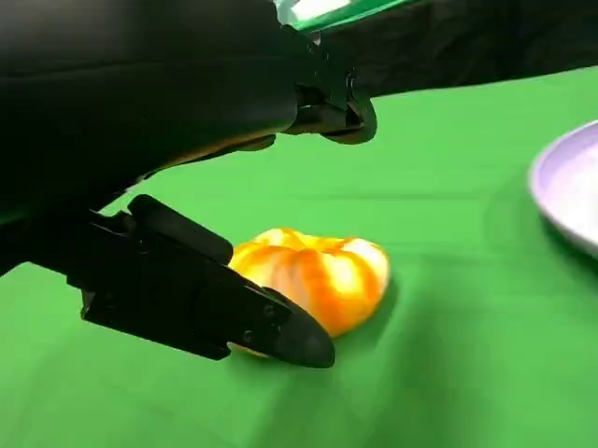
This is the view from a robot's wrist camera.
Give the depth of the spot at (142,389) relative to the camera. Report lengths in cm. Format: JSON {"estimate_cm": 21.6}
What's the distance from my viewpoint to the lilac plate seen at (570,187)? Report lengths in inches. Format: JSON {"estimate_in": 8.4}
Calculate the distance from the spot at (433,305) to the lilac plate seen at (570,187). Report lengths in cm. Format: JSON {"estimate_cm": 11.1}
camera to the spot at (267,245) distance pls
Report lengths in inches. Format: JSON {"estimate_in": 8.3}
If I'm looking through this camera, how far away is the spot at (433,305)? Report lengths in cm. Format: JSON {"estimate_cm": 19.6}
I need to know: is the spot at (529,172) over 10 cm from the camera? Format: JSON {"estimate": true}
